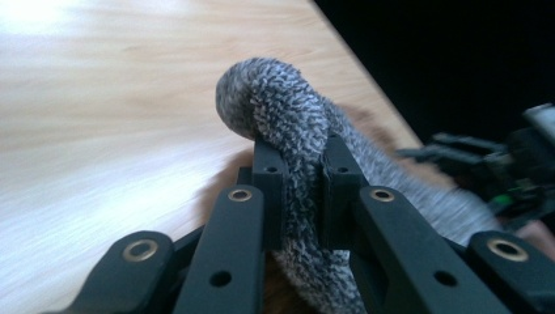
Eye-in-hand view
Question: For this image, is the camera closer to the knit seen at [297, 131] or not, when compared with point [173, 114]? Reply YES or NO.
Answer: YES

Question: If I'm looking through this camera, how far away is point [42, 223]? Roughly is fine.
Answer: Somewhere near 6 in.

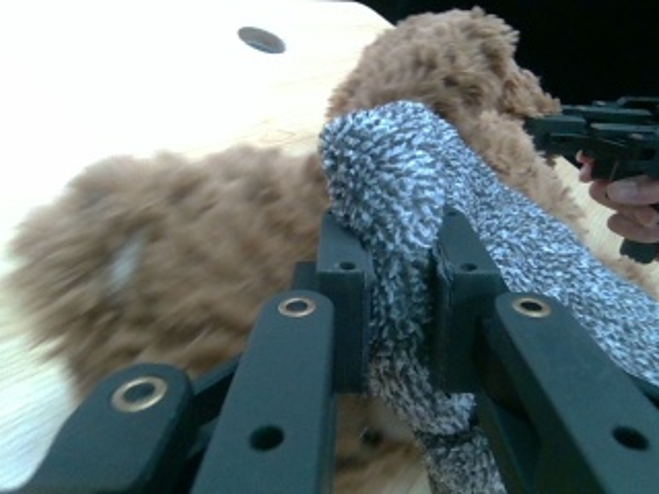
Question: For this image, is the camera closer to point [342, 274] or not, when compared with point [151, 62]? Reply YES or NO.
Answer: YES

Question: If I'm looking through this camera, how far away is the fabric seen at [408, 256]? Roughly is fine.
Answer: Somewhere near 4 in.

